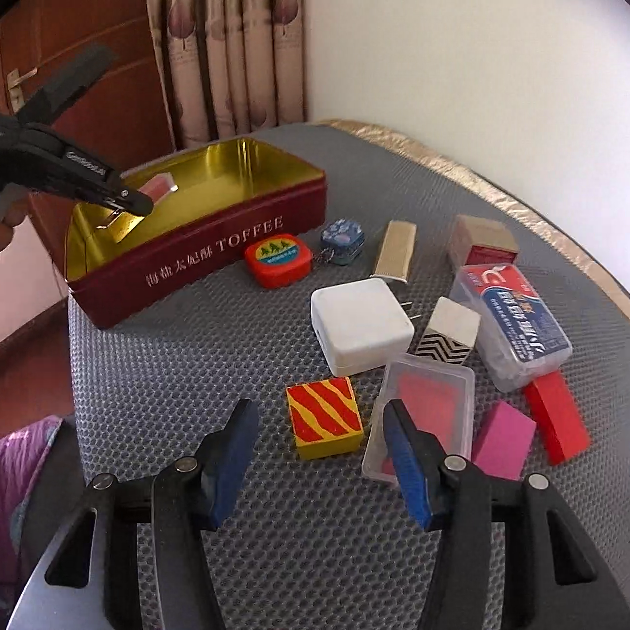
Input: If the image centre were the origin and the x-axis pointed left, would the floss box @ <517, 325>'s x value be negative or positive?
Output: negative
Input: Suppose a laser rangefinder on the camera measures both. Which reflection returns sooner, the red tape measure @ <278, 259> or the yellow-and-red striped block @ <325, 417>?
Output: the yellow-and-red striped block
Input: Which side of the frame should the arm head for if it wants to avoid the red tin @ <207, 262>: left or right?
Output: right
